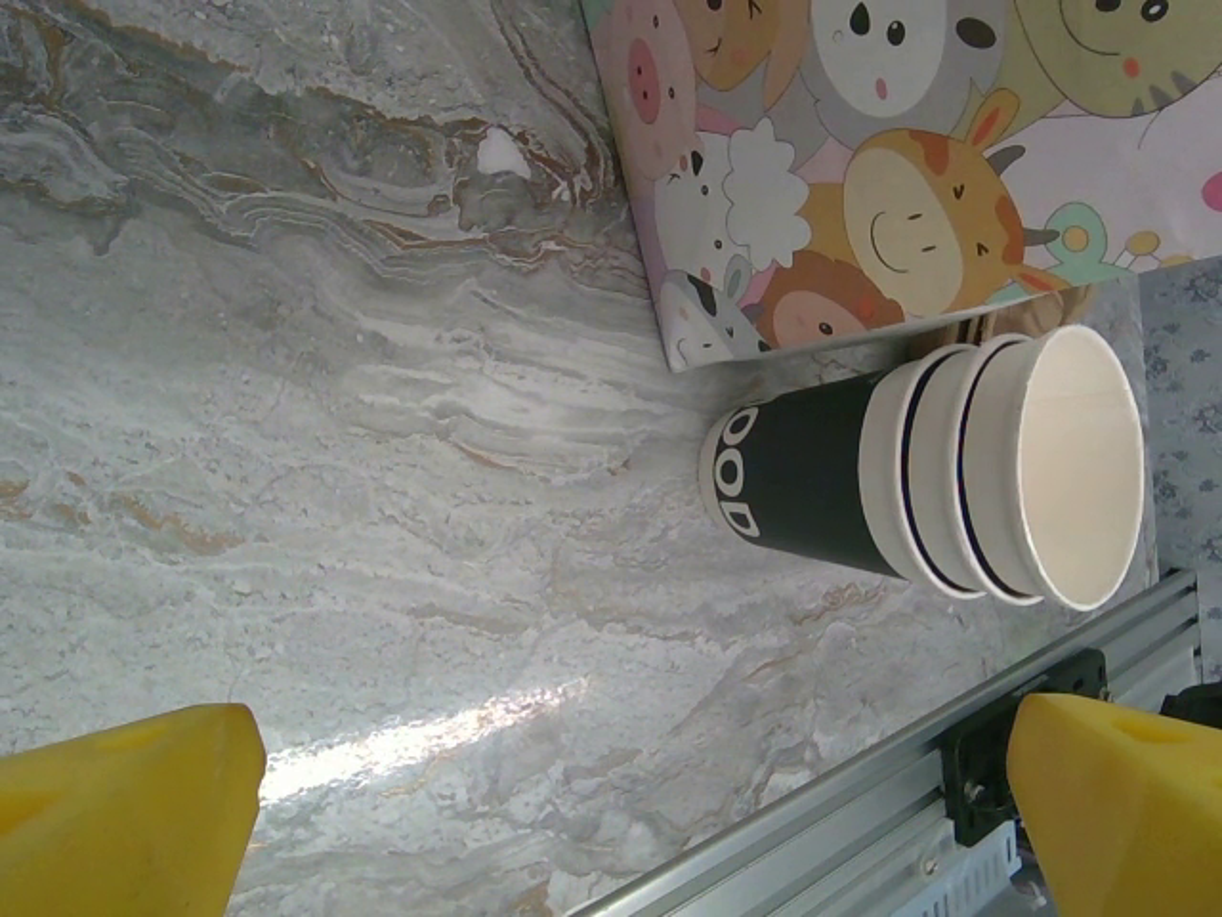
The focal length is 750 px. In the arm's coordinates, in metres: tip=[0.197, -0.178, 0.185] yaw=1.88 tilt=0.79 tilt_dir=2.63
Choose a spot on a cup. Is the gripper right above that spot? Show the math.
Cup: pixel (1054, 457)
Where the gripper would land: (303, 599)
Error right in the image ≈ 0.201 m
Error up in the image ≈ 0.045 m
Image right, in the arm's axes = (cos(yaw), sin(yaw)) = (cos(1.88), sin(1.88)) = (-0.304, 0.953)
Image up, in the arm's axes = (-sin(yaw), cos(yaw)) = (-0.953, -0.304)
Move = error right · image right + error up · image up = 0.201 · (-0.304, 0.953) + 0.045 · (-0.953, -0.304) = (-0.104, 0.178) m
New position = tip + move = (0.197, -0.178) + (-0.104, 0.178) = (0.093, 0.000) m
Distance to move = √((-0.104)² + 0.178²) = 0.206 m
Lined up (within 0.02 m)? 0.206 ≥ 0.02, so no
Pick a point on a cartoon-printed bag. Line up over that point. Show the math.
Cartoon-printed bag: pixel (850, 170)
Where the gripper would land: (303, 599)
Error right in the image ≈ 0.114 m
Error up in the image ≈ 0.122 m
Image right, in the arm's axes = (cos(yaw), sin(yaw)) = (cos(1.88), sin(1.88)) = (-0.304, 0.953)
Image up, in the arm's axes = (-sin(yaw), cos(yaw)) = (-0.953, -0.304)
Move = error right · image right + error up · image up = 0.114 · (-0.304, 0.953) + 0.122 · (-0.953, -0.304) = (-0.151, 0.072) m
New position = tip + move = (0.197, -0.178) + (-0.151, 0.072) = (0.046, -0.106) m
Distance to move = √((-0.151)² + 0.072²) = 0.167 m
Already lined up (within 0.02 m)? 0.167 ≥ 0.02, so no
